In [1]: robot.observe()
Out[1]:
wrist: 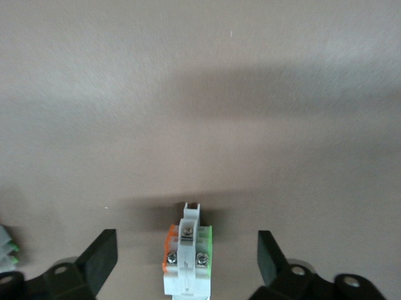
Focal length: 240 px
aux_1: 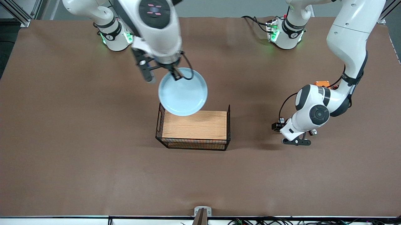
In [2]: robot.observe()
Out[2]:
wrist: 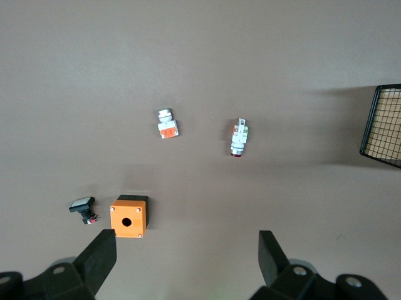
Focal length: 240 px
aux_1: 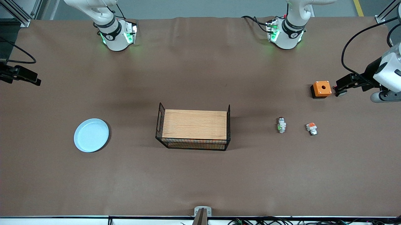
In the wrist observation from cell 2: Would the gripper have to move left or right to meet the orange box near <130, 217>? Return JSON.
{"answer": "left"}
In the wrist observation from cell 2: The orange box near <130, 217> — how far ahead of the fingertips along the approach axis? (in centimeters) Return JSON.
{"answer_cm": 36.5}
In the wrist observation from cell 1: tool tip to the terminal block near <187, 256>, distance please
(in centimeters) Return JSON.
{"answer_cm": 1.7}
